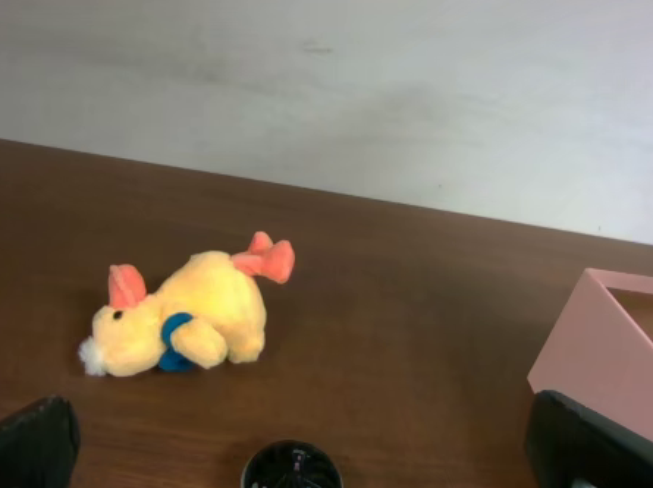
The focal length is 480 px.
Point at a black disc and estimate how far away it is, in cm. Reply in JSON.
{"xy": [292, 482], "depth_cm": 23.7}
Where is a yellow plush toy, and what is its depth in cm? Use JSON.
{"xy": [175, 328], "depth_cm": 30.0}
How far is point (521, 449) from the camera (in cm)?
30.7
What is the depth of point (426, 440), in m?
0.302
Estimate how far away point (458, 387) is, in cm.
34.8
